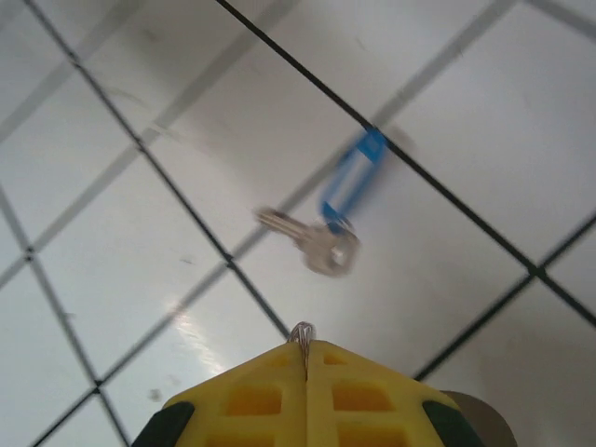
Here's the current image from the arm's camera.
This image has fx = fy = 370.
Quick sanity check: point [107, 76] more than 20 cm out from the camera? Write 1 for yes and 0 for no.
1
Quick sanity check: point [440, 386] more than 30 cm out from the camera? Write 1 for yes and 0 for no.
0
Quick sanity check: point [341, 312] more than 8 cm out from the camera? Write 1 for yes and 0 for no.
1
Quick sanity check: point [486, 135] more than 20 cm out from the camera? Write 1 for yes and 0 for no.
0
Quick sanity check: point [295, 233] more than 12 cm out from the camera? Write 1 for yes and 0 for no.
1
Quick sanity check: point [413, 113] more than 35 cm out from the camera? Write 1 for yes and 0 for no.
0
